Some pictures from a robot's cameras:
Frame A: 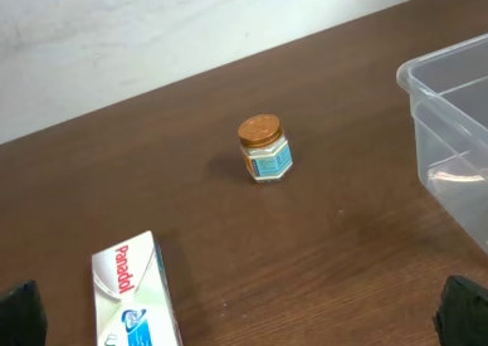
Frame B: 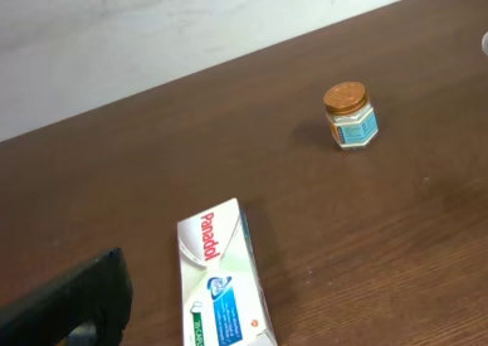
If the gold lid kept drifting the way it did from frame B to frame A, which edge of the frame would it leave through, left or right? left
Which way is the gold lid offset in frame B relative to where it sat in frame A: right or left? right
